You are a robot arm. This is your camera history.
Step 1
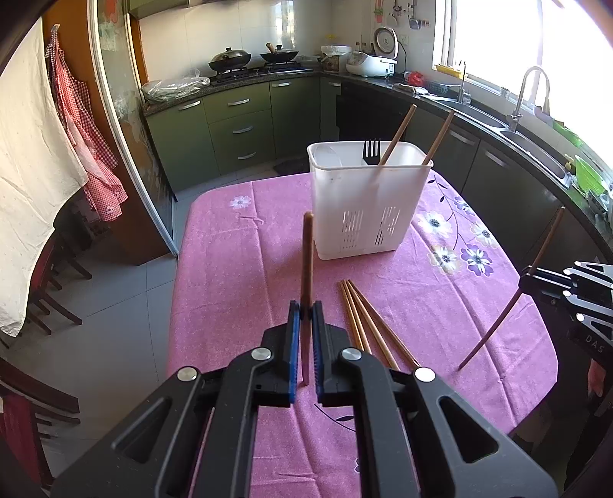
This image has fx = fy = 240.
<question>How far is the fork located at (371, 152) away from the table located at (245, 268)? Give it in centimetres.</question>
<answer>24.1 centimetres</answer>
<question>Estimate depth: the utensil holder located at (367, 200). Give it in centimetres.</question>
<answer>26.1 centimetres</answer>
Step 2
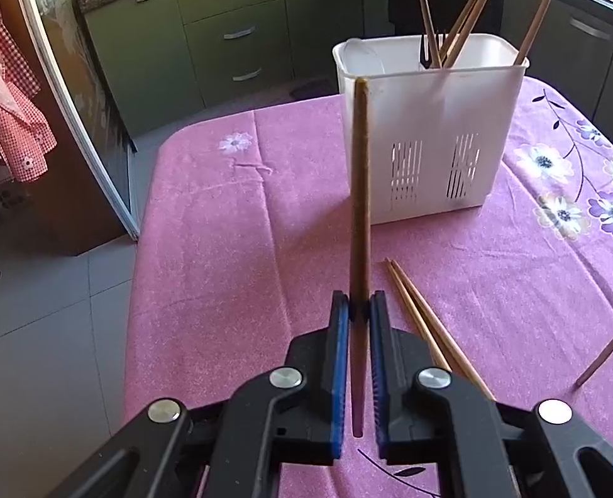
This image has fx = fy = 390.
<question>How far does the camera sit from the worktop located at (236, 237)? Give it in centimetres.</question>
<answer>37.3 centimetres</answer>
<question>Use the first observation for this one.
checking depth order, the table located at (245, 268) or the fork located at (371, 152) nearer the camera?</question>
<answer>The fork</answer>
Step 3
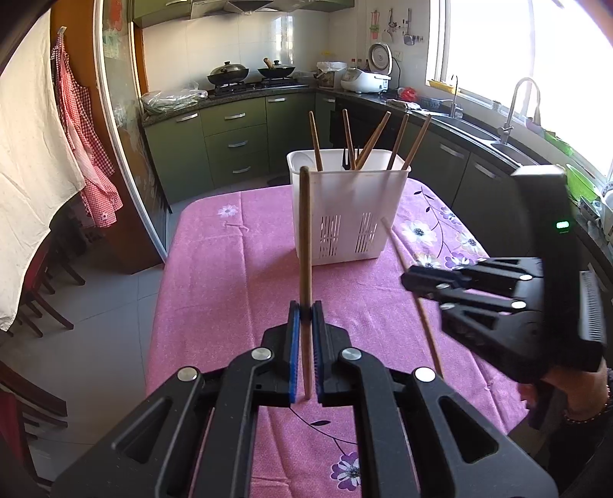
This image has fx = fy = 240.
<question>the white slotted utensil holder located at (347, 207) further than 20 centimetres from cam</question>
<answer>Yes</answer>
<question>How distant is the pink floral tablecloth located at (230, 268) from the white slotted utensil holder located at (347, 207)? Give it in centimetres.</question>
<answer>19.8 centimetres</answer>
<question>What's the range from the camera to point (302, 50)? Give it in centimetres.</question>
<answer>163.8 centimetres</answer>
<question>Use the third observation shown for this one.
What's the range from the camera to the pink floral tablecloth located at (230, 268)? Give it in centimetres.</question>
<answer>35.1 centimetres</answer>
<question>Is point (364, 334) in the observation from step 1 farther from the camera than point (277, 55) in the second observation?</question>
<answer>No</answer>
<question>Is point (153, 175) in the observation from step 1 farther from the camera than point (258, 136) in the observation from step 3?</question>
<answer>No</answer>
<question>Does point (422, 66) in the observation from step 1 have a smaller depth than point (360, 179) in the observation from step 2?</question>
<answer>No</answer>
